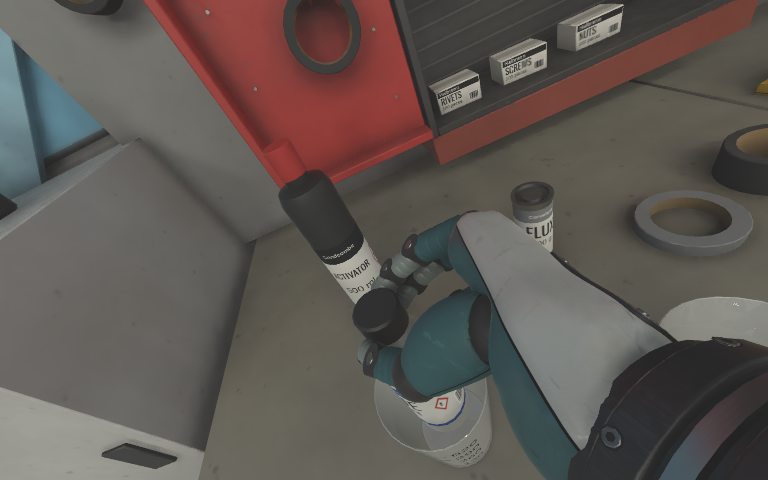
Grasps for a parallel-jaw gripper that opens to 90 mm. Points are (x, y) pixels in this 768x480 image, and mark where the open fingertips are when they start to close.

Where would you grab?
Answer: [[712, 229], [761, 238]]

